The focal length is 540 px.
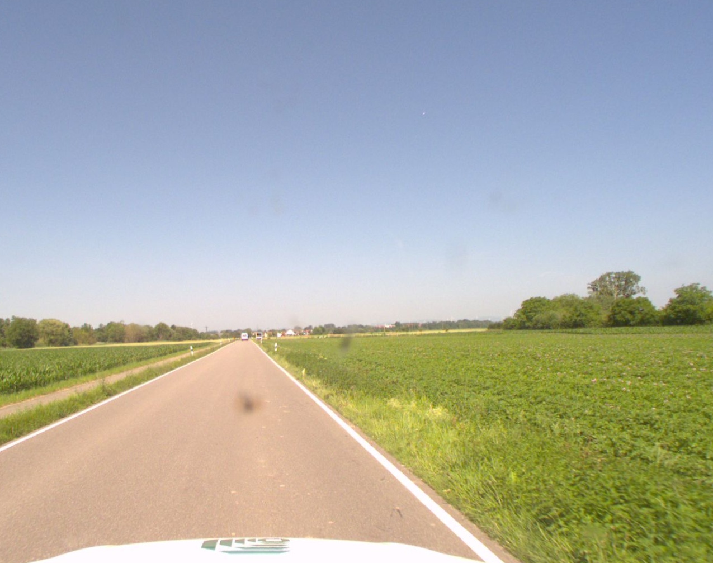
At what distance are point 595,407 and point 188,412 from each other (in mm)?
7489

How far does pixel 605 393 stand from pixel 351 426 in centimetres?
695

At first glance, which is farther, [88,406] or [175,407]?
[88,406]

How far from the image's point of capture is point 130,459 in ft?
20.9

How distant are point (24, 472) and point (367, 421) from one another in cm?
532

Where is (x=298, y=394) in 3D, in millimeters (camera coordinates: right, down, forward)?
(-1585, 2897, 14014)

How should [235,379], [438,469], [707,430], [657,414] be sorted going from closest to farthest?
1. [438,469]
2. [707,430]
3. [657,414]
4. [235,379]

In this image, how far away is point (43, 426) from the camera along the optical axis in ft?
31.3

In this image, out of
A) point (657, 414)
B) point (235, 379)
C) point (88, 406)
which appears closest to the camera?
point (657, 414)

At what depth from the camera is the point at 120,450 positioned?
6960 millimetres

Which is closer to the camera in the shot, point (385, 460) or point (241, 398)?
point (385, 460)

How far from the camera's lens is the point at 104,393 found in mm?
14719

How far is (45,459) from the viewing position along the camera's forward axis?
6503 mm

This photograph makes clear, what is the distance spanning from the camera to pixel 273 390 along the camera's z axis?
14.9 m

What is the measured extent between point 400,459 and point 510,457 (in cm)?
147

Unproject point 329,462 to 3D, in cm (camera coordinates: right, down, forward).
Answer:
(-36, 214, 646)

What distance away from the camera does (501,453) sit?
19.3 feet

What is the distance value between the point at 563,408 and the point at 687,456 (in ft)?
8.84

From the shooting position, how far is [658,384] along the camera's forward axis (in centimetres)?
1572

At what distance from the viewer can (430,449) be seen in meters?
6.99

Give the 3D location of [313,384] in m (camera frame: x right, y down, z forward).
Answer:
(-1.33, 2.96, 15.76)

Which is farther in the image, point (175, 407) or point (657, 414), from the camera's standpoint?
point (175, 407)

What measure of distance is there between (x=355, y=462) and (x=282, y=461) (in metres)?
0.87
